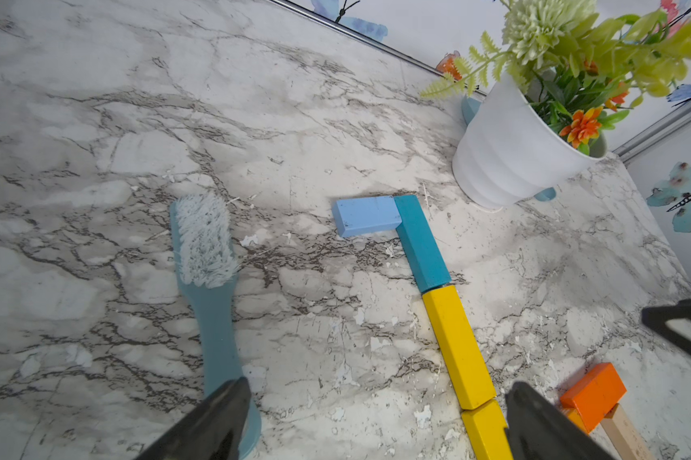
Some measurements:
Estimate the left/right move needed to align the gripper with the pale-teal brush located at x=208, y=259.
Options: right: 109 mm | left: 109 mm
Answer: left: 109 mm
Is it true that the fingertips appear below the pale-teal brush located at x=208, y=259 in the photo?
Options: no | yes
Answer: yes
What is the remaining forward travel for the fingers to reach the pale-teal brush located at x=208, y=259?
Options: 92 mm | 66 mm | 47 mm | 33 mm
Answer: 92 mm
